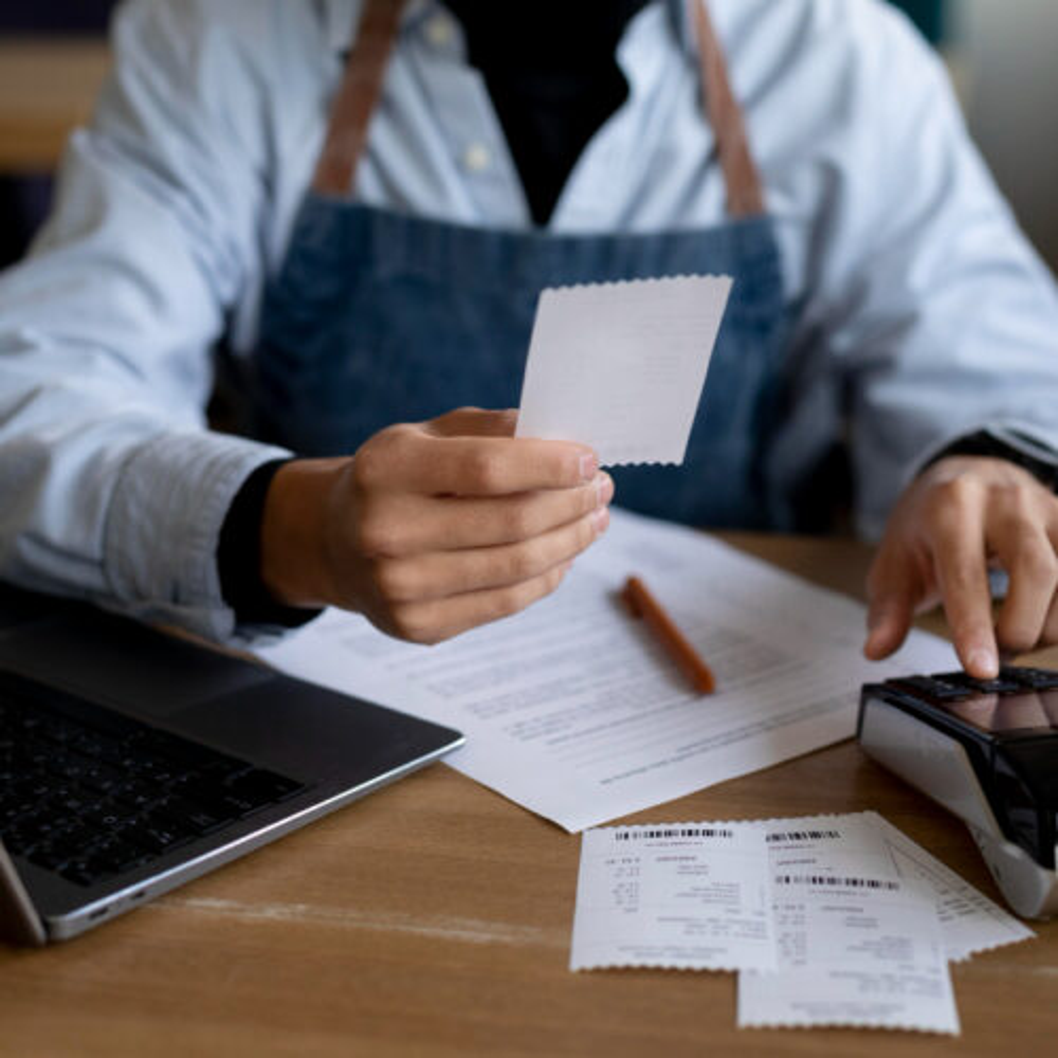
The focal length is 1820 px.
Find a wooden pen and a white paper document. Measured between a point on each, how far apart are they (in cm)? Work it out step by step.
Wooden pen: at (669, 635), depth ≈ 75.7 cm
White paper document: at (616, 682), depth ≈ 72.6 cm
Difference in the image plane ≈ 2.9 cm
Depth difference = 75.7 − 72.6 = 3.1 cm
Total distance = √(difference in the image plane² + depth difference²) = √(2.9² + 3.1²) = 4.2 cm
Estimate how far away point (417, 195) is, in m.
0.981
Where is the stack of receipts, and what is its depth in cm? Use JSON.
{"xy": [788, 919], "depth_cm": 57.5}
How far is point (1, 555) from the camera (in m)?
0.770
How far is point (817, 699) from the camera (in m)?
0.717
